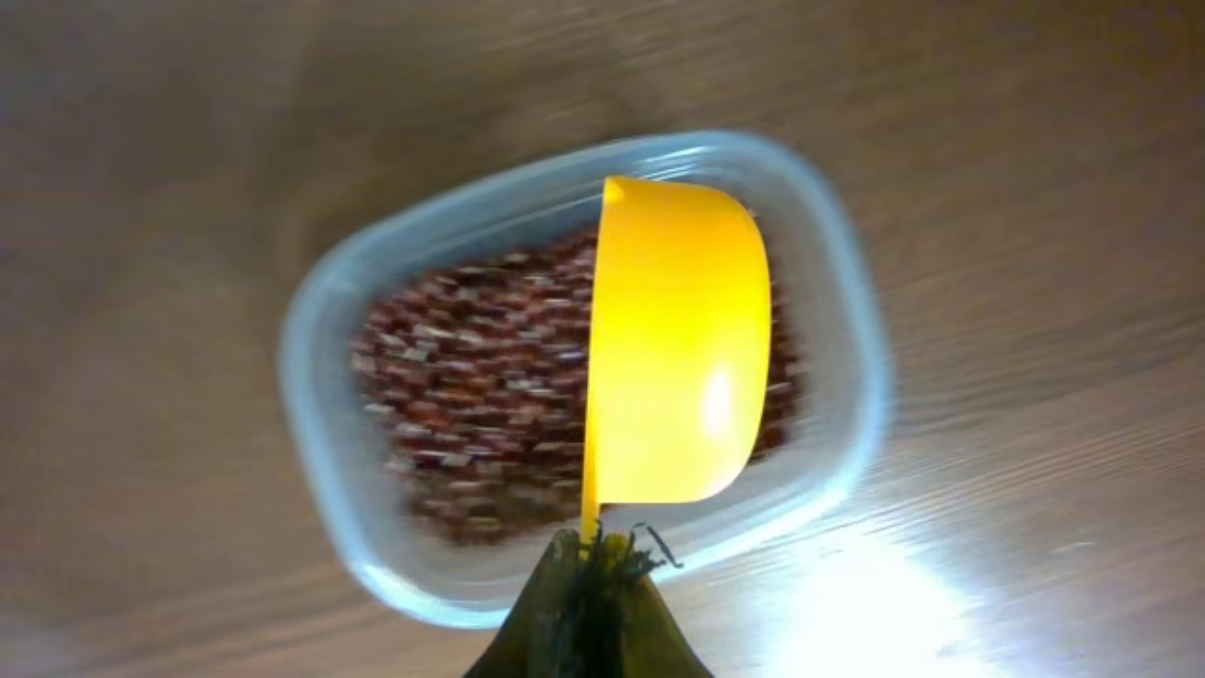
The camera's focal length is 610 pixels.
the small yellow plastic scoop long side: 5.4 cm.
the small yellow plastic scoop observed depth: 9.3 cm.
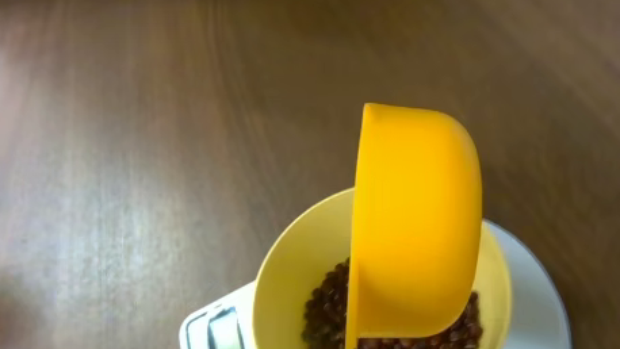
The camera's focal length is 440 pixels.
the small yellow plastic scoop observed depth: 9.5 cm.
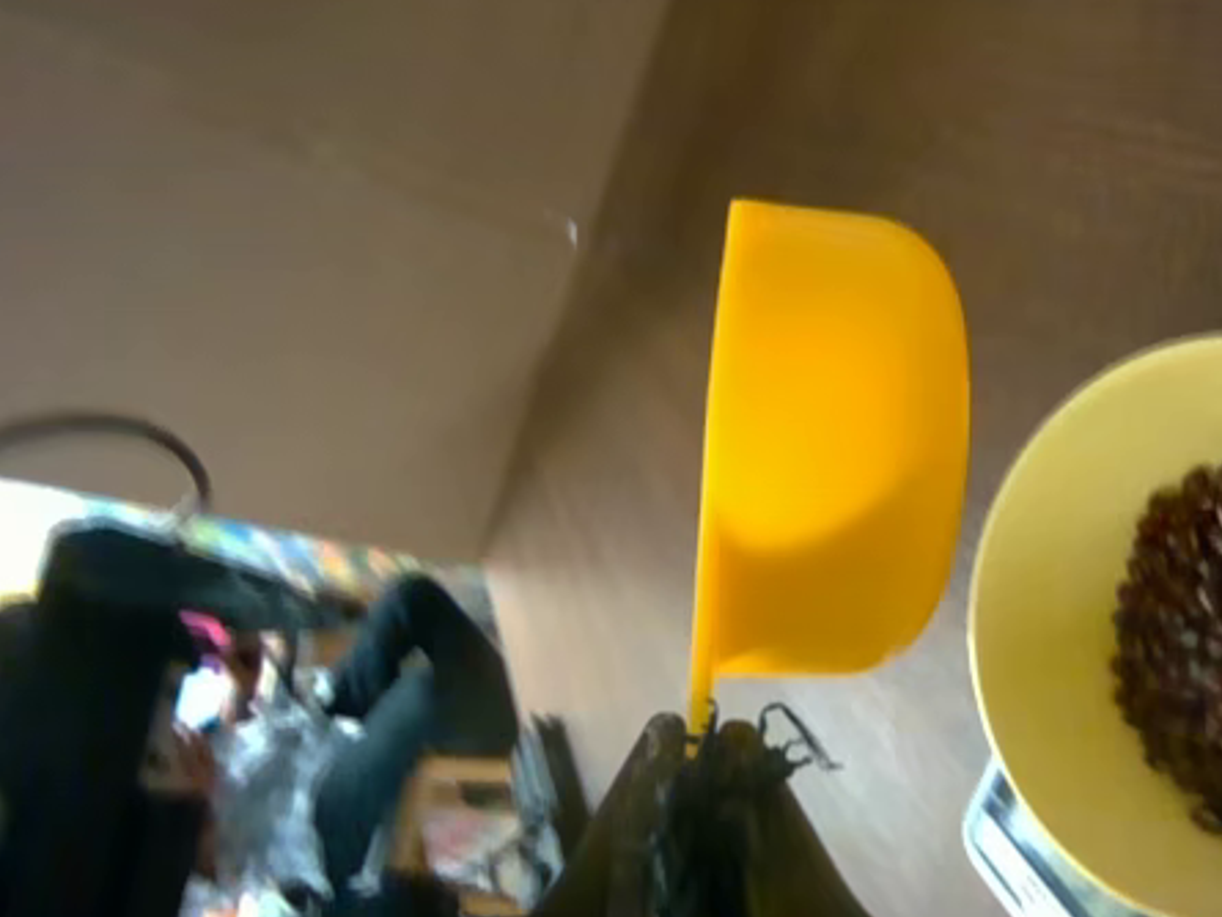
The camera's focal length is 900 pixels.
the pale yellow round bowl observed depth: 21.7 cm.
